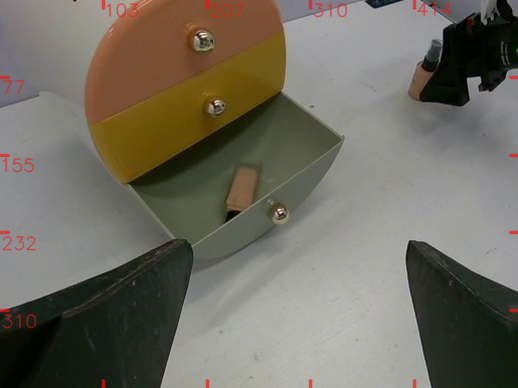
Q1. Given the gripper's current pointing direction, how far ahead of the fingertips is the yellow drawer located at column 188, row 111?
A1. 22.9 centimetres from the fingertips.

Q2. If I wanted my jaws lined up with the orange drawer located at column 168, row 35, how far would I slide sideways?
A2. My estimate is 11.0 centimetres to the left.

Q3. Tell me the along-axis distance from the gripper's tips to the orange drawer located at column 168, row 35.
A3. About 22.0 centimetres along the axis.

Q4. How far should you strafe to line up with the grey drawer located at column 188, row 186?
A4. My estimate is 14.2 centimetres to the left.

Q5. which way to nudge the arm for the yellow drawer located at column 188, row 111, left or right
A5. Hmm, left.

